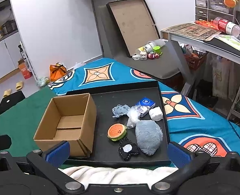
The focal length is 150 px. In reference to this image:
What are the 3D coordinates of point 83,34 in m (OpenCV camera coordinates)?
(-0.438, -0.759, 1.674)

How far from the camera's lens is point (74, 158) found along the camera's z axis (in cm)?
39.9

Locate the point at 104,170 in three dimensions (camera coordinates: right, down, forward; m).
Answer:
(-0.040, 0.186, 0.354)

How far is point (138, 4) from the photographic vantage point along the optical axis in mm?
974

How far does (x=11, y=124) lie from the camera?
587mm

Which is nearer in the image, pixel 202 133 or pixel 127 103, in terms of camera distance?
pixel 202 133

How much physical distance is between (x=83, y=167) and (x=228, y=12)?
83.7 cm

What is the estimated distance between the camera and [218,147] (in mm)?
361

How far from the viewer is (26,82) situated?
1878 millimetres

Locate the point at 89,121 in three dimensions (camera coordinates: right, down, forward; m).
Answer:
(-0.091, 0.072, 0.445)

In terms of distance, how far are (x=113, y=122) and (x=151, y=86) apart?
0.731 ft

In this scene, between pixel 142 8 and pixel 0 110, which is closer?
pixel 142 8

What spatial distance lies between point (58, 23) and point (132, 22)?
3.062 ft

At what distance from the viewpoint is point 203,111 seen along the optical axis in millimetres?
474

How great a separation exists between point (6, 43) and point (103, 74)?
2.326 metres

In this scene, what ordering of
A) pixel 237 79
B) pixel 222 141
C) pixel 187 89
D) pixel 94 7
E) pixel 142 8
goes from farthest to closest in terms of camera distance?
pixel 94 7 > pixel 142 8 > pixel 187 89 > pixel 237 79 > pixel 222 141

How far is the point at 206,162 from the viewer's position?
7.1 cm

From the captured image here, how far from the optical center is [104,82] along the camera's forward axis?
71.6cm

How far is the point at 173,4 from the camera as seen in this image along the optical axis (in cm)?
83.8

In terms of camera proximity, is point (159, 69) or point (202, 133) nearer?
point (202, 133)

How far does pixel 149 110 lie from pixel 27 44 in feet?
4.880

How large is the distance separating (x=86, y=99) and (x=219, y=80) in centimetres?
66.6

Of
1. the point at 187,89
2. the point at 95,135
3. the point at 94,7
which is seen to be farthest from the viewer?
the point at 94,7
